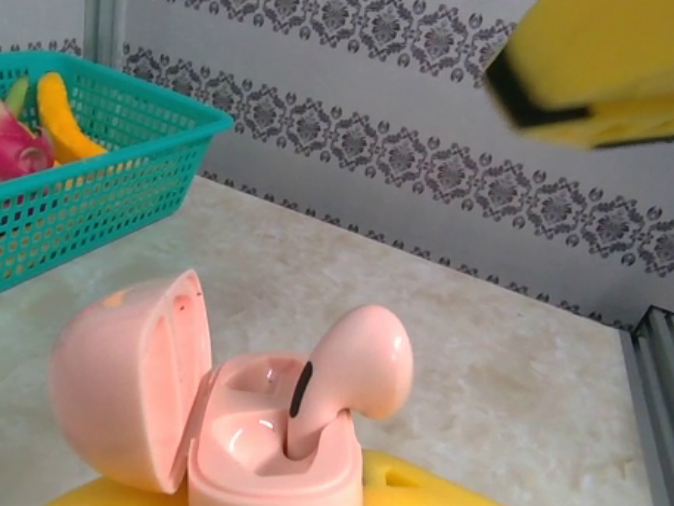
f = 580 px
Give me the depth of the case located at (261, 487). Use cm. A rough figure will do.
6 centimeters
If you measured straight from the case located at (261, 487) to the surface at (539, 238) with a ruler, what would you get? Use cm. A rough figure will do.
66 centimeters
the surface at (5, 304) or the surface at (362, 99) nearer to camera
the surface at (5, 304)
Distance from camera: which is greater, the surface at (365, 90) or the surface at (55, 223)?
the surface at (365, 90)
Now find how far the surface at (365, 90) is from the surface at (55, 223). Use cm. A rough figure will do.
39 centimeters
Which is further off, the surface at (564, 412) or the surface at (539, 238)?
the surface at (539, 238)
